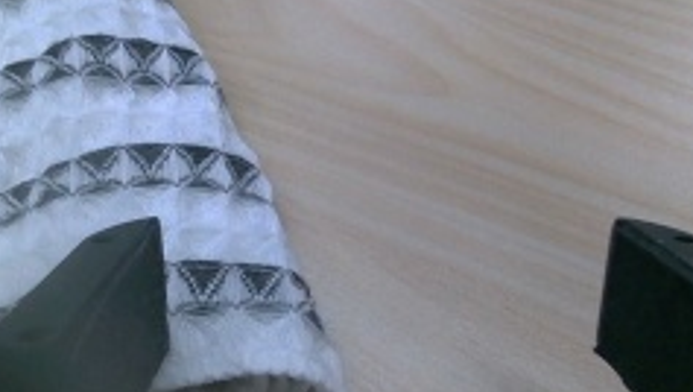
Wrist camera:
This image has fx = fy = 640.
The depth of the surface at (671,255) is 80 millimeters.
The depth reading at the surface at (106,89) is 164 millimeters.
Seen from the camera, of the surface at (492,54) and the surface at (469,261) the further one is the surface at (492,54).
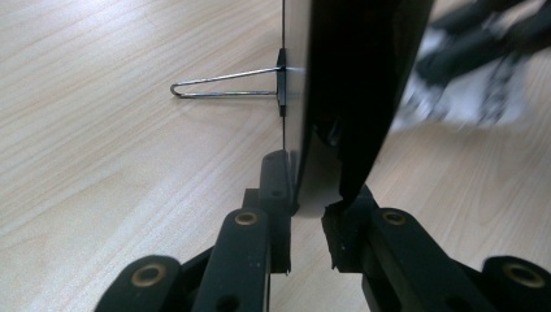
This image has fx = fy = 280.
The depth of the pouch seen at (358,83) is 46 millimeters.
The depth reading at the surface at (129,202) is 155 millimeters.
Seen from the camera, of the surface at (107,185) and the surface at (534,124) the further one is the surface at (534,124).
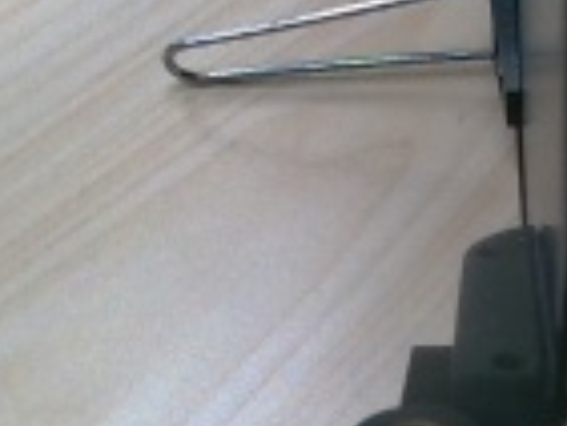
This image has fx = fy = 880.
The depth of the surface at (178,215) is 185 millimeters.
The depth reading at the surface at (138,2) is 209 millimeters.
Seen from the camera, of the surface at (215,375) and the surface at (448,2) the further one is the surface at (448,2).
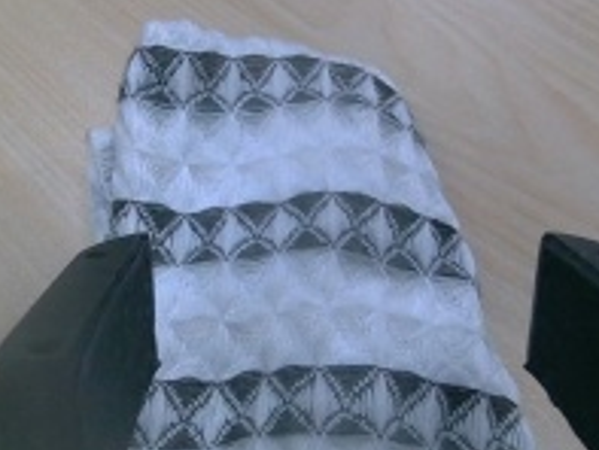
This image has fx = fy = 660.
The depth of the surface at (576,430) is 84 millimeters.
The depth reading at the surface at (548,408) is 136 millimeters.
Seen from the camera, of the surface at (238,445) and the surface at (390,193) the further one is the surface at (390,193).
